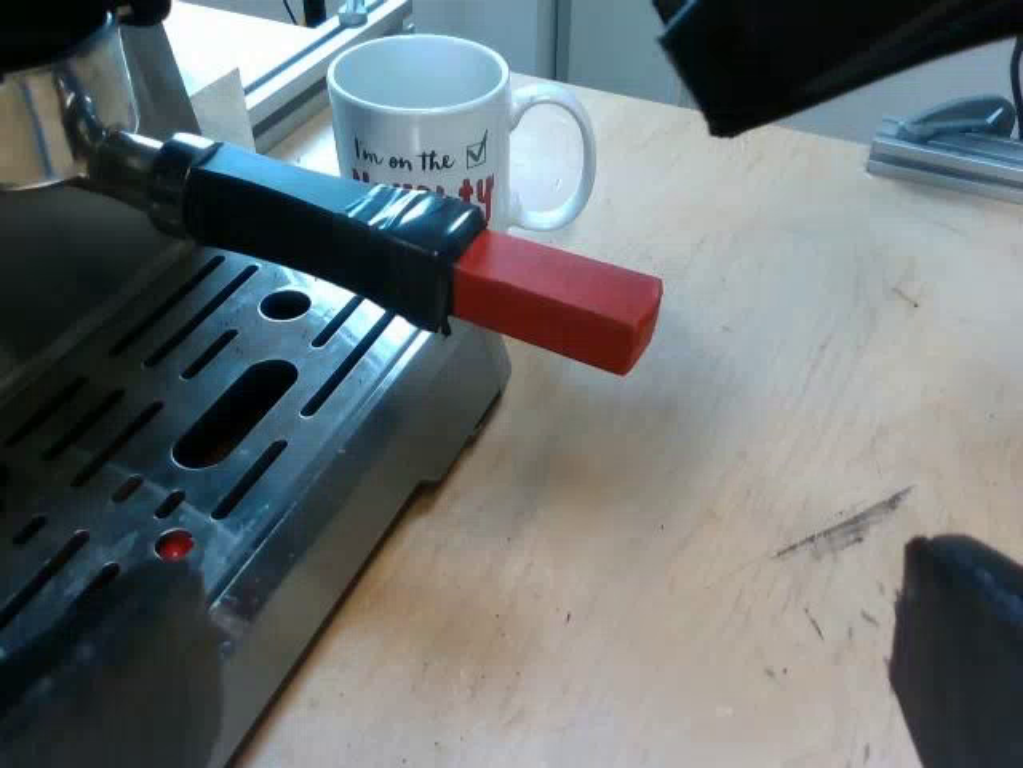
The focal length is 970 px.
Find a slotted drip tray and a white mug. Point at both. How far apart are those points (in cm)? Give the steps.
Slotted drip tray: at (203, 423), depth ~ 32.2 cm
White mug: at (427, 111), depth ~ 40.9 cm
Gap in the image plane ~ 14.5 cm
Depth gap = 40.9 - 32.2 = 8.7 cm
Total distance = sqrt(gap in the image plane**2 + depth gap**2) = sqrt(14.5**2 + 8.7**2) = 16.9 cm
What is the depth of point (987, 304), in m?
0.47
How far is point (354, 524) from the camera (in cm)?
31.4
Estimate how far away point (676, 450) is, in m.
0.40
